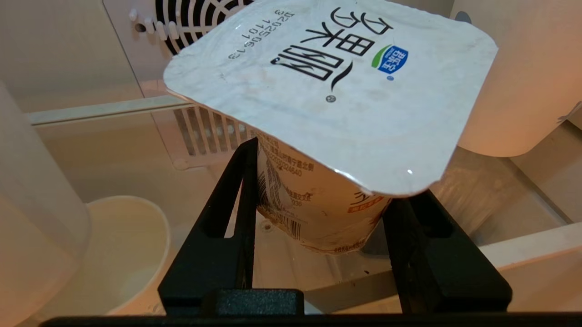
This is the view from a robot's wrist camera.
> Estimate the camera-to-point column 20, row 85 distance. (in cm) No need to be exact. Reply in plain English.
It's 27 cm away.
